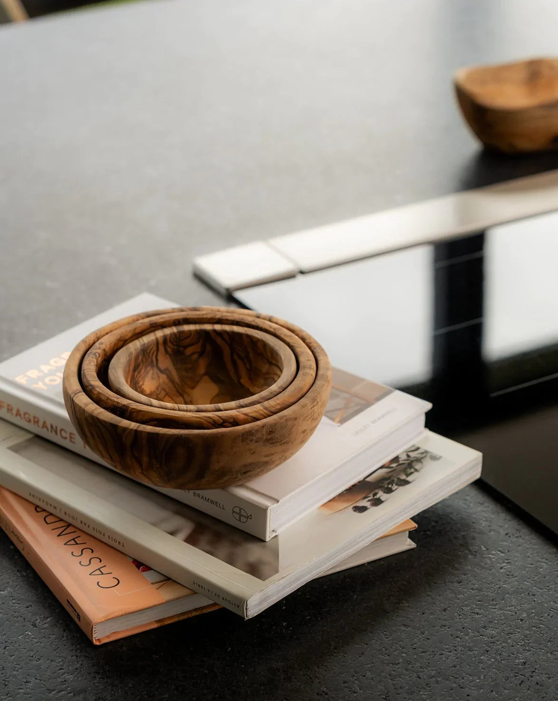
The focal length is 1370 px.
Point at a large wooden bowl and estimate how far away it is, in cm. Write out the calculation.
Pixel: (196, 444)
Edges: (72, 419), (320, 419)
Size in pixels = 320 - 72 = 248 px
Actual size ~ 14.6 cm
Depth = focal length * actual size / size in pixels = 1370 * 14.6 / 248 = 80.7 cm
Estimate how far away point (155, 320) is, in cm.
91.6
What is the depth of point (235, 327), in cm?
90.8
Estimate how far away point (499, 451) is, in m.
0.976
